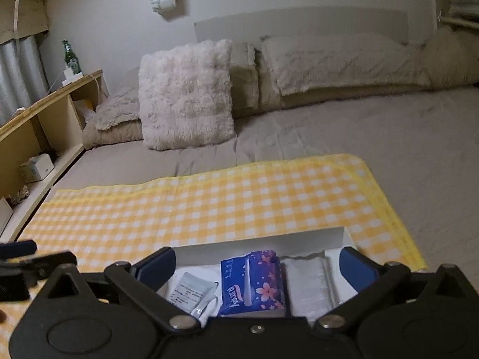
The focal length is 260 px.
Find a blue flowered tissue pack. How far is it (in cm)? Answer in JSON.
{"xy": [252, 282], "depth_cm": 31.0}
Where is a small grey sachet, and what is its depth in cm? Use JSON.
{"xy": [189, 288], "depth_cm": 37.5}
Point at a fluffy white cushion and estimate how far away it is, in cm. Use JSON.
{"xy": [187, 94], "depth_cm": 77.0}
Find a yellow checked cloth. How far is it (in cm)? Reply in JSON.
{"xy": [219, 195], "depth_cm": 58.9}
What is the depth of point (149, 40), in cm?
105.3
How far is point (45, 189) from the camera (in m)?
0.684
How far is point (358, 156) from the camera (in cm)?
62.3
